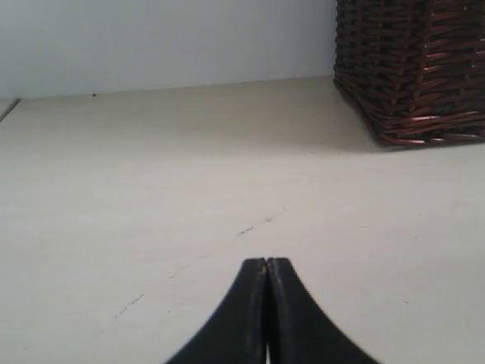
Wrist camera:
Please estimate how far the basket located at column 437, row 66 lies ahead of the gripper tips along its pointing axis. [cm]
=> 32.9 cm.
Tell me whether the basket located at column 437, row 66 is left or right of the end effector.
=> Right.
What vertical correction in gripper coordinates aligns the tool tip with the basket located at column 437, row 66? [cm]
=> Up by 3.4 cm.
